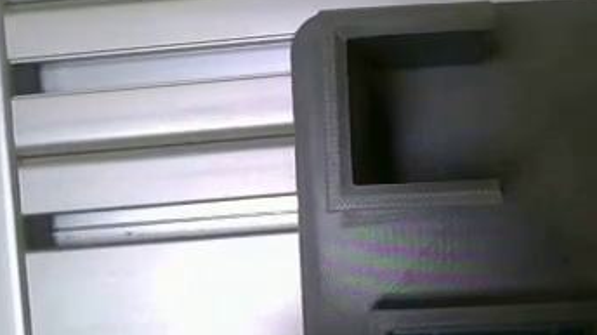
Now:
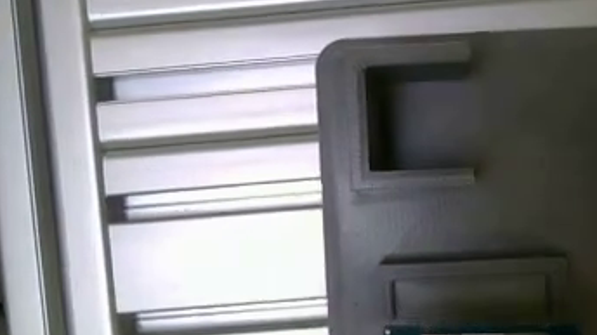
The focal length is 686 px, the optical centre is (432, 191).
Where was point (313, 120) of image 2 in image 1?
[289, 118]
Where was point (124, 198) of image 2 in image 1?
[50, 219]
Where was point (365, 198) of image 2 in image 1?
[353, 220]
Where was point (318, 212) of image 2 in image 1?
[294, 238]
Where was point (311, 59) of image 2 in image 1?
[288, 40]
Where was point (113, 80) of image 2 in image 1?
[39, 68]
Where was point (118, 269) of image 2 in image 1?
[40, 310]
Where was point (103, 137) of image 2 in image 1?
[20, 141]
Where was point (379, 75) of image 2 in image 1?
[368, 54]
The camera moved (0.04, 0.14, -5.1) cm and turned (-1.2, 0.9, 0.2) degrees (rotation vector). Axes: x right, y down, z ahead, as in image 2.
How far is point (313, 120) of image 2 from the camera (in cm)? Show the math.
Same point in image 1: (289, 118)
Lens distortion: small
Without the rotation = (289, 118) rotated by (1.2, -0.9, -0.2) degrees = (277, 104)
Shift in x = 277 - 313 = -36 px
Pixels from centre = 277 - 432 = -155 px
Depth = (focal length * move right - pixels from centre * move ahead) / shift = (686 * 0.04 - (-155) * (-5.1)) / (-36) = (27.44 - 790.5) / (-36) = -763.06 / (-36) = 21.2 cm
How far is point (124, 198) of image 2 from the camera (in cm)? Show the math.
Same point in image 1: (50, 219)
Lens distortion: small
Without the rotation = (50, 219) rotated by (1.2, -0.9, -0.2) degrees = (36, 206)
Shift in x = 36 - 124 = -88 px
Pixels from centre = 36 - 432 = -396 px
Depth = (focal length * move right - pixels from centre * move ahead) / shift = (686 * 0.04 - (-396) * (-5.1)) / (-88) = (27.44 - 2019.6) / (-88) = -1992.16 / (-88) = 22.6 cm
